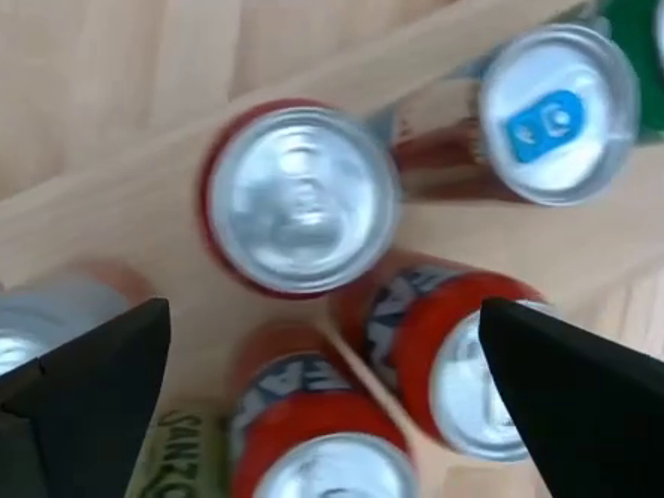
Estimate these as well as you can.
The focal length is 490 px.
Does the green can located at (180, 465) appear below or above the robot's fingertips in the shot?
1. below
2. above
1. below
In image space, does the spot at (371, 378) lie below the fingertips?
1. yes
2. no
1. yes
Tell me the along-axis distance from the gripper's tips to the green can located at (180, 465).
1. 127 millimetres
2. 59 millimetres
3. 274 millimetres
2. 59 millimetres
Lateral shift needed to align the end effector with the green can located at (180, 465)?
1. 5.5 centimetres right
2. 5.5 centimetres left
2. 5.5 centimetres left
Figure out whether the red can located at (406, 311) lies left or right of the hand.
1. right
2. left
1. right
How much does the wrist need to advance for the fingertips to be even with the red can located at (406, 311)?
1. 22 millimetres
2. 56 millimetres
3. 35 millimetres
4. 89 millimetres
2. 56 millimetres
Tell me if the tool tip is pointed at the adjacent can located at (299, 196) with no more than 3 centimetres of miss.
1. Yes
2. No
1. Yes
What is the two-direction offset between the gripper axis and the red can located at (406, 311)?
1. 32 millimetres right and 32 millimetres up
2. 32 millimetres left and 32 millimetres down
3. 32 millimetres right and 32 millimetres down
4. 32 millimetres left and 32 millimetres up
3. 32 millimetres right and 32 millimetres down
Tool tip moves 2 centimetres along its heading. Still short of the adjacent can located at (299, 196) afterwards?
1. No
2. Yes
2. Yes
